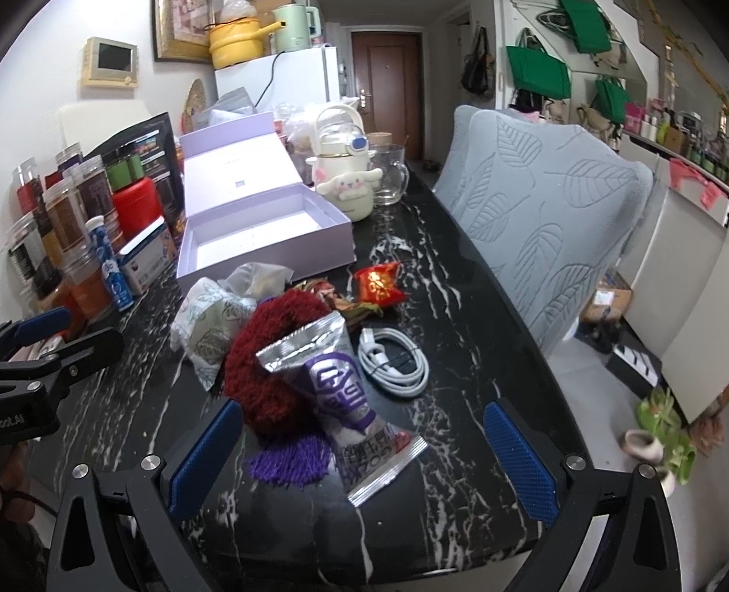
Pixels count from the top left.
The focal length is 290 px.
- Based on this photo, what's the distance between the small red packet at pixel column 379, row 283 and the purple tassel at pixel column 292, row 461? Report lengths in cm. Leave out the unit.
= 18.9
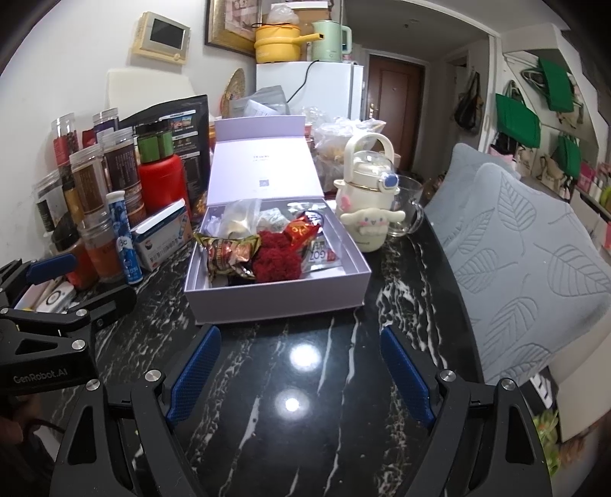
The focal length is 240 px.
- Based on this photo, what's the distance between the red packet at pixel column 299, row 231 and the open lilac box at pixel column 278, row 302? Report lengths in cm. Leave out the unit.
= 10.4
